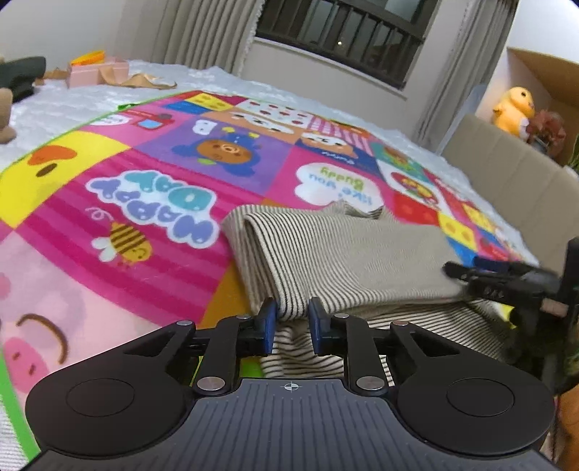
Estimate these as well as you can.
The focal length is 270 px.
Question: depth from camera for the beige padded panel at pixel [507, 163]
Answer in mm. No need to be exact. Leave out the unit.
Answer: 841

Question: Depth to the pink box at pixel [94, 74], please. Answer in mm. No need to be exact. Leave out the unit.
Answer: 515

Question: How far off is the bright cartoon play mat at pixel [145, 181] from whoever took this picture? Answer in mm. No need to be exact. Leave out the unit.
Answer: 260

